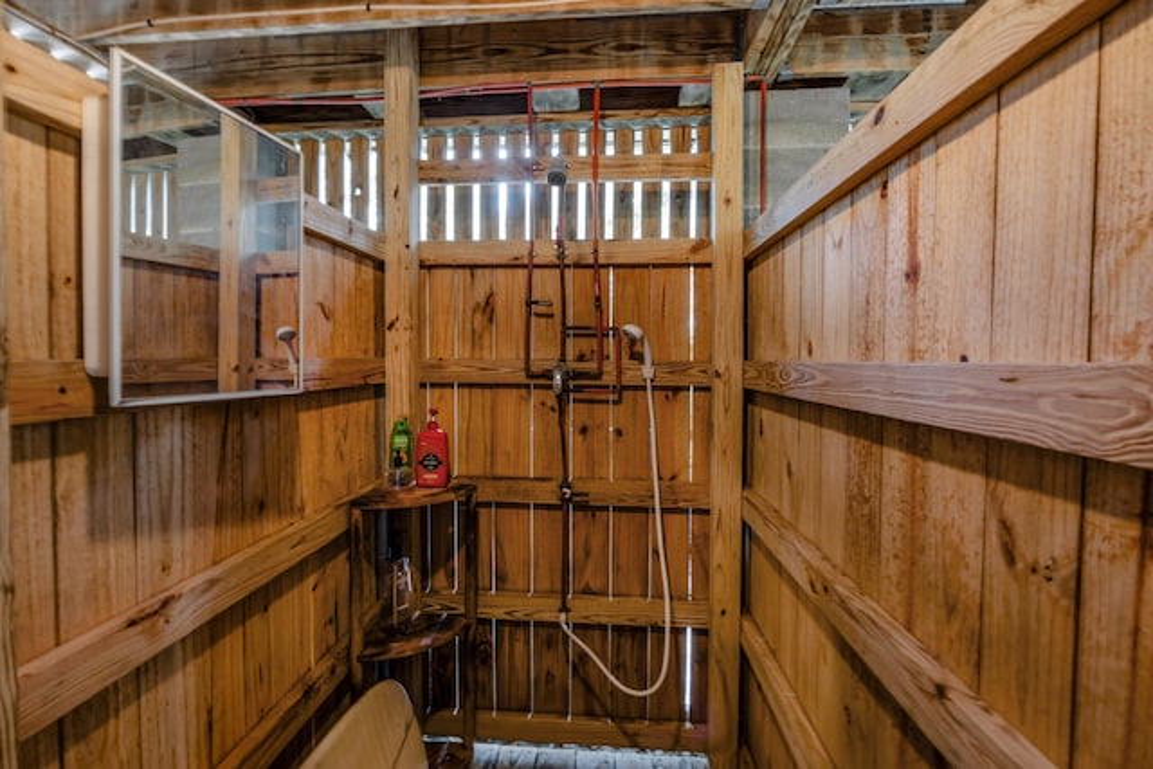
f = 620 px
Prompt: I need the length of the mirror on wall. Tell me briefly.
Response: Roughly 0.61 m at its longest.

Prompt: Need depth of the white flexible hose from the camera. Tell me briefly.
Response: It's 1.86 m away.

